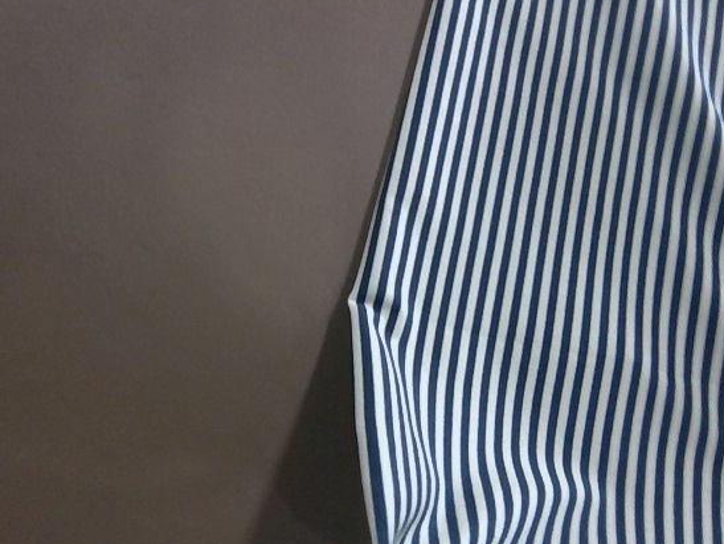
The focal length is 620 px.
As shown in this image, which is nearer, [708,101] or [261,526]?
[261,526]

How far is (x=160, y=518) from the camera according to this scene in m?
0.210

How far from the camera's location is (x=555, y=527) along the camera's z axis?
0.717ft

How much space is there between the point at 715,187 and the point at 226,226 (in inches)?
7.19

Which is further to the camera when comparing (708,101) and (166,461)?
(708,101)

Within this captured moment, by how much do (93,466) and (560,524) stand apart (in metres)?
0.164

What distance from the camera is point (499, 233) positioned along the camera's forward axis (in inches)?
9.04

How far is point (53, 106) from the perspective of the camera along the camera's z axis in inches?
8.84

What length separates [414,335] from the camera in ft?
0.726

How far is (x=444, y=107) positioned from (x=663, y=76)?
0.279ft

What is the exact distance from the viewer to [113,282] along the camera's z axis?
0.218 meters

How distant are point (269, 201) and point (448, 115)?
0.074 metres

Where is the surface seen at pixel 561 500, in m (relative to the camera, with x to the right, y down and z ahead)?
(0.071, 0.081, 0.221)

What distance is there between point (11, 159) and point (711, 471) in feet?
0.923

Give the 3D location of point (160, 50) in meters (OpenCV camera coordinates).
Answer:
(-0.076, -0.084, 0.230)

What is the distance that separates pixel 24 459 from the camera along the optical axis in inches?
8.23

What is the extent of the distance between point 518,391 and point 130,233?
5.97 inches

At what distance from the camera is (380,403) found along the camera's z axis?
0.199 meters

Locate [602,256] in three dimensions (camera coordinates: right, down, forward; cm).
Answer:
(9.0, -0.6, 23.4)

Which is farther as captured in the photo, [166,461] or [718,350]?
[718,350]

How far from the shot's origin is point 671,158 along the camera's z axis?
237 mm
